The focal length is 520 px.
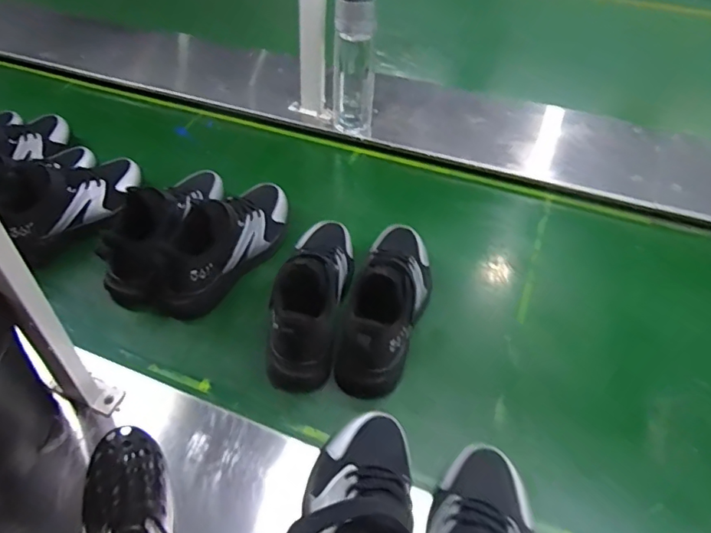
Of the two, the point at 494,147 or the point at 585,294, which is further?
the point at 494,147

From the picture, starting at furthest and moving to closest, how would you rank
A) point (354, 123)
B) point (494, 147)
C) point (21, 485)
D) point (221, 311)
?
1. point (494, 147)
2. point (354, 123)
3. point (221, 311)
4. point (21, 485)

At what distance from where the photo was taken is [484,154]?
3.832ft

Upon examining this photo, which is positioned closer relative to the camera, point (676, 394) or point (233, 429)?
point (233, 429)

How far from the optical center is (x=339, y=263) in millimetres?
671

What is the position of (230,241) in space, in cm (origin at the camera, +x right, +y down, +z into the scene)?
(-16.9, -3.3, 68.4)

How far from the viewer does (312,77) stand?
0.97 metres

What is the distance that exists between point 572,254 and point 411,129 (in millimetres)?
444

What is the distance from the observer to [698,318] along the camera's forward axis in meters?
0.76

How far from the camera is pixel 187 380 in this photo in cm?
62.4

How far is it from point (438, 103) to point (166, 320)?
72.2cm

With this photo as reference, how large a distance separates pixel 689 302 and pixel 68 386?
820 millimetres

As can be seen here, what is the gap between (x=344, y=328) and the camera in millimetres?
608

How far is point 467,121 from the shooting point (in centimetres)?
113.6

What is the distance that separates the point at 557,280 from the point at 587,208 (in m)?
0.16

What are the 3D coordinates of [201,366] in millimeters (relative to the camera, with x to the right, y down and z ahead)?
(-200, 129, 654)

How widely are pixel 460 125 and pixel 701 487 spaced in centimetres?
78.0

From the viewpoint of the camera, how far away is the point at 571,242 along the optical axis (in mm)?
846

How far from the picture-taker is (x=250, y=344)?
685 mm

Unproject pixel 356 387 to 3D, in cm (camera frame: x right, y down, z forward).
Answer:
(0.0, 14.3, 61.6)

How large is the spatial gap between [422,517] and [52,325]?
1.312 ft

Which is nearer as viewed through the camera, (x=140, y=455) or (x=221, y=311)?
(x=140, y=455)

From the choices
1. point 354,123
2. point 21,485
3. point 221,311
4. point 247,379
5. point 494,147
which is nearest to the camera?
point 21,485
